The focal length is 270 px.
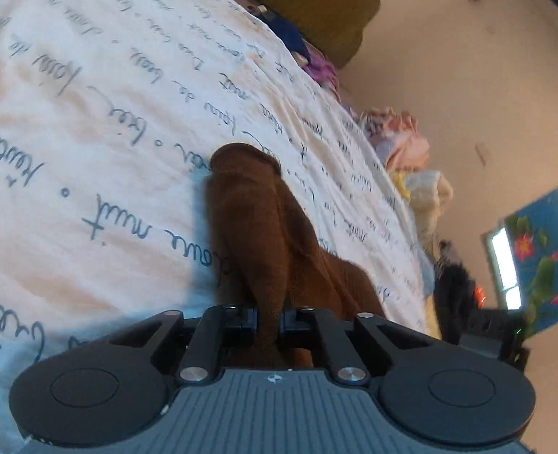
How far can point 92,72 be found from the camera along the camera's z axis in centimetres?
11.7

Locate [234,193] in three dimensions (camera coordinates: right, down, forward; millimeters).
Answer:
(-24, -18, 145)

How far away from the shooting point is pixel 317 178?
0.315 metres

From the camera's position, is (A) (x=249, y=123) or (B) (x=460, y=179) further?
(B) (x=460, y=179)

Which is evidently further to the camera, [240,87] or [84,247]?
[240,87]

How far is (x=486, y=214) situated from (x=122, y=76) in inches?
86.20

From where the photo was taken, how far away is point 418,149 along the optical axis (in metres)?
0.852

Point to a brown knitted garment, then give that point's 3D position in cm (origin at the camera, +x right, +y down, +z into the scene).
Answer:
[256,226], at (-1.2, 0.0, 14.0)

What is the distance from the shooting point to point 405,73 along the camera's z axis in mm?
1596

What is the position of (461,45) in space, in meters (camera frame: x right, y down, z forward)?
(1.378, -1.372, 1.310)

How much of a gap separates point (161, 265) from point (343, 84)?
84.66 inches

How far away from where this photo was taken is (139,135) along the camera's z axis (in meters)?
0.136

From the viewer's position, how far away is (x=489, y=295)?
1.654m

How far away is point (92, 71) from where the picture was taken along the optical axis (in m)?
0.117

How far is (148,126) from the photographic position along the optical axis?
14.4 centimetres

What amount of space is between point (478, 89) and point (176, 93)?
2150 millimetres

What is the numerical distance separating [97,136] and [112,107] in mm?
27

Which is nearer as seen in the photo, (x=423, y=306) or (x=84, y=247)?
(x=84, y=247)
